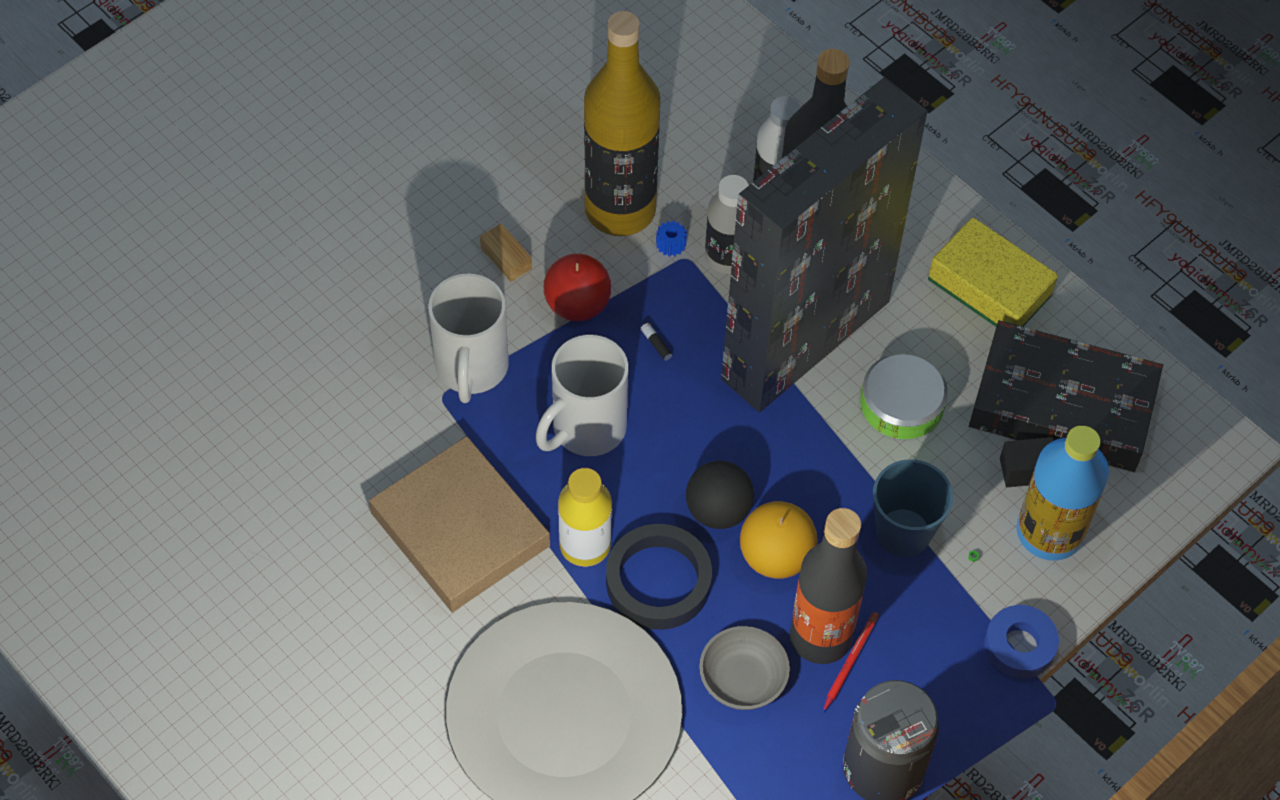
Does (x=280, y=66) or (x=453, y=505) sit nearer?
(x=453, y=505)

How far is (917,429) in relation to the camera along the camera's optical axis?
2.315 m

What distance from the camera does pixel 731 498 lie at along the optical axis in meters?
2.229

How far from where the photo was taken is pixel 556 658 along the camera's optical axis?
2202 millimetres

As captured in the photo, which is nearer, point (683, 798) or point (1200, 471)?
point (683, 798)

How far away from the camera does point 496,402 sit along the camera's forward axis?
234.8 centimetres

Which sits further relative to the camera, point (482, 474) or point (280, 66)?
point (280, 66)

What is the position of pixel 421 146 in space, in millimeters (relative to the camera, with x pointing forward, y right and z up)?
(2509, -235, 273)

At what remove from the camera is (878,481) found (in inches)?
87.32

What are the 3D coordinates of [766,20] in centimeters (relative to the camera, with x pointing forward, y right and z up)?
(260.6, 14.2, 42.5)

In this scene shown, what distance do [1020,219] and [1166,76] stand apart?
343 millimetres

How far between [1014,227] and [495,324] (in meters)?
0.583

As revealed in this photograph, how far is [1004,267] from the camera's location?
239.5 centimetres

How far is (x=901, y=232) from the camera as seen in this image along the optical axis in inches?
90.64

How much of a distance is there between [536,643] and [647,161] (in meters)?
0.507

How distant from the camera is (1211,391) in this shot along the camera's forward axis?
236.9 centimetres

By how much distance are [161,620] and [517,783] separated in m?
0.382
